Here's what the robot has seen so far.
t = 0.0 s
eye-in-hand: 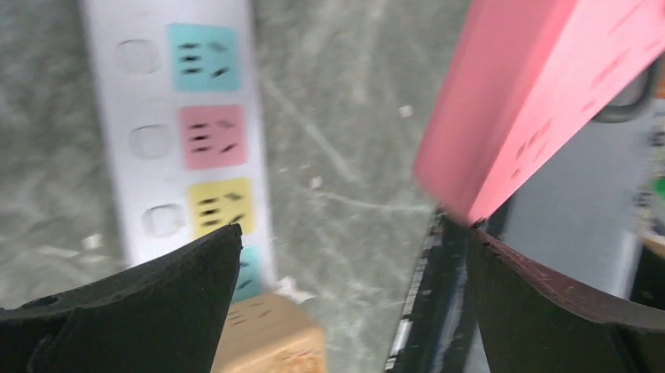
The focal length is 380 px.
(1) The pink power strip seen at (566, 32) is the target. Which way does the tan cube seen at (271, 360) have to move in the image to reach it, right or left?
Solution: right
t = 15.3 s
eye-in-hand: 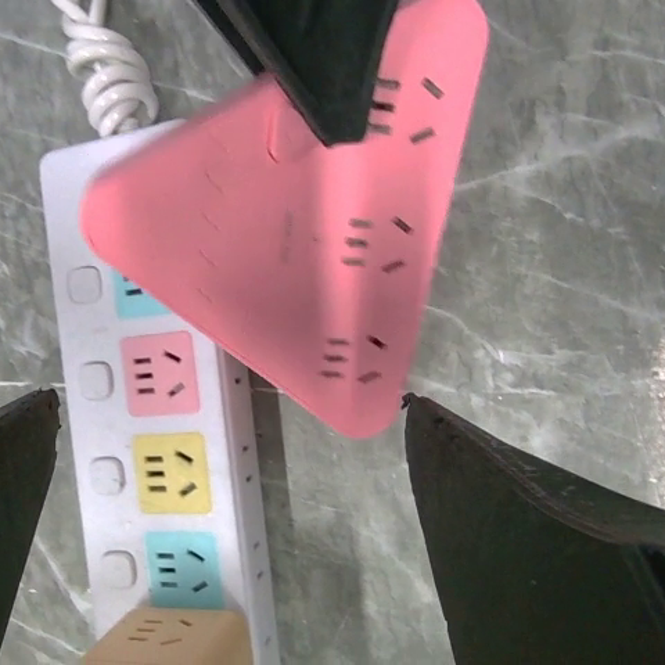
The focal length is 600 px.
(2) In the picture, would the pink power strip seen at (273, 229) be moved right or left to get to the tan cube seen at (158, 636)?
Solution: left
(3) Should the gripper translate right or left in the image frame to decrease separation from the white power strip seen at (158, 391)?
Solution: left
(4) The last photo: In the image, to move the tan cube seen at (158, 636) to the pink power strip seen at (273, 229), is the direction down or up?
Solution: up
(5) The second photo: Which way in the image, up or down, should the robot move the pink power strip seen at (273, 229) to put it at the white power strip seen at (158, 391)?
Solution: down
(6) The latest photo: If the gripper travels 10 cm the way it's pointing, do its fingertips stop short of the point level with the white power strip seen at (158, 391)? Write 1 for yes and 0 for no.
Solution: 0
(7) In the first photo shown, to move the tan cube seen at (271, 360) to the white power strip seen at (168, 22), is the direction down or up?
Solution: up
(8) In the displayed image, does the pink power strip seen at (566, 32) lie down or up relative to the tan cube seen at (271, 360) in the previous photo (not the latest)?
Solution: up
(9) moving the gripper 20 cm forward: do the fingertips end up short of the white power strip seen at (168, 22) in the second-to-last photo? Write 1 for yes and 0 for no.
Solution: 0
